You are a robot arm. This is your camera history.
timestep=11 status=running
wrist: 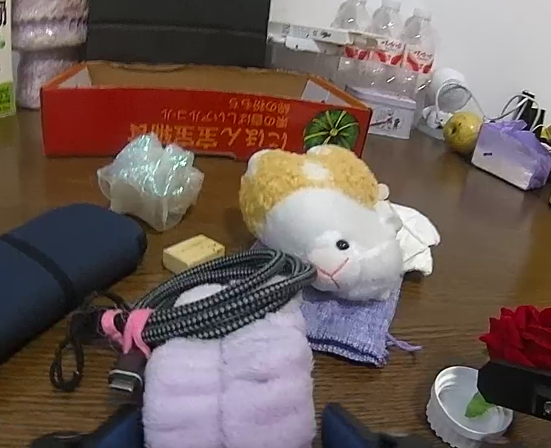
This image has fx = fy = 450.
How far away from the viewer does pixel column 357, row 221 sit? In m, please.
Approximately 0.242 metres.
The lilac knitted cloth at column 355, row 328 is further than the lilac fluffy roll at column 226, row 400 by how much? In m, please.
Approximately 0.093 metres.
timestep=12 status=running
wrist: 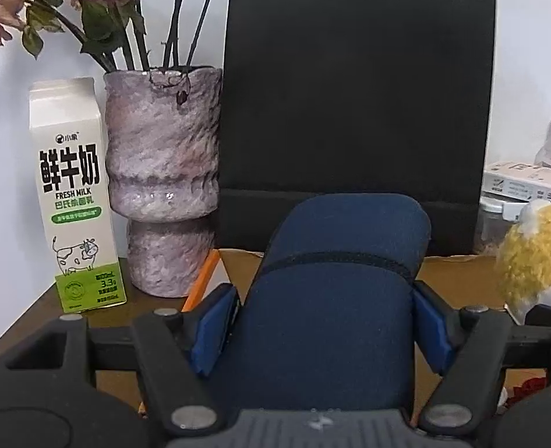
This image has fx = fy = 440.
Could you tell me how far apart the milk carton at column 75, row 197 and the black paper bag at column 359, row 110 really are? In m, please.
Approximately 0.281 metres.
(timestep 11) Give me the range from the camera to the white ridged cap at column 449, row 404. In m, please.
Approximately 0.183 metres.
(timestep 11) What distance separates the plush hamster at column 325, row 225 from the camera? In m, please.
Approximately 0.239 metres.
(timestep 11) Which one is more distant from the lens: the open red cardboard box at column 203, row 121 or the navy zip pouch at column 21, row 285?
The open red cardboard box.
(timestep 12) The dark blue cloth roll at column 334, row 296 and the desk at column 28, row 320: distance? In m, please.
Approximately 0.400 metres.
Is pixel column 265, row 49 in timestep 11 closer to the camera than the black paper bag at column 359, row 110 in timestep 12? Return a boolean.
False
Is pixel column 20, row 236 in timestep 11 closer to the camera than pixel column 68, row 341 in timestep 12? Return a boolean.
False
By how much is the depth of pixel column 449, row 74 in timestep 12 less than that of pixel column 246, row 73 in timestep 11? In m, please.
0.273 metres.
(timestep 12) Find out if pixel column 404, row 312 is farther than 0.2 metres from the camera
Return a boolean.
False
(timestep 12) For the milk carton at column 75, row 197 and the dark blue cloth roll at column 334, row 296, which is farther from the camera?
The milk carton.
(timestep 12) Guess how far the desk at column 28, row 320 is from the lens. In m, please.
Approximately 0.401 metres.
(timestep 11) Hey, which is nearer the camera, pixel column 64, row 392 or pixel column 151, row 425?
Pixel column 151, row 425.
